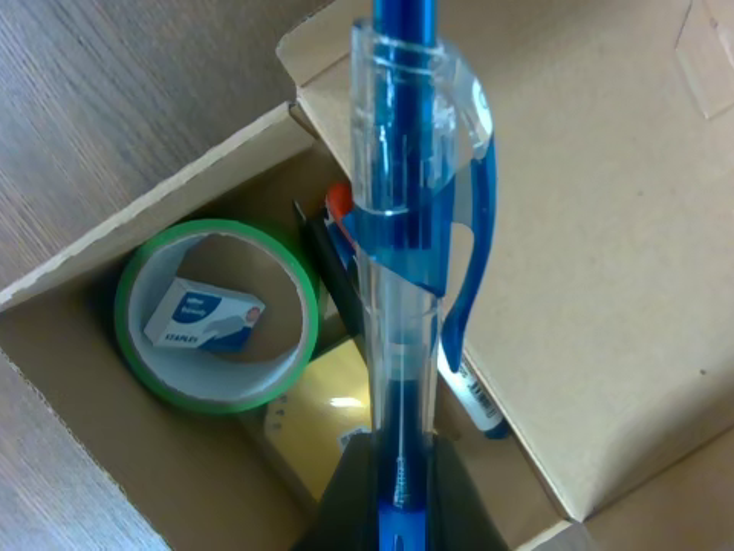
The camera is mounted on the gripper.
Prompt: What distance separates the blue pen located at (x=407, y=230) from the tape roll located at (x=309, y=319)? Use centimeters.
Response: 15.9 centimeters.

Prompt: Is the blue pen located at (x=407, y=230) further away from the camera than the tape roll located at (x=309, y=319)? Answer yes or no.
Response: No.

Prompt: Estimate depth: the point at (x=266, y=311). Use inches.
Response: 10.8 inches.

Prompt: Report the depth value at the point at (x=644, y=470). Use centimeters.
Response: 18.5 centimeters.

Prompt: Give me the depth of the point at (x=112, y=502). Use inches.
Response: 11.9 inches.

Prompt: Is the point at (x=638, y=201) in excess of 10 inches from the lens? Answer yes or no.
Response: No.

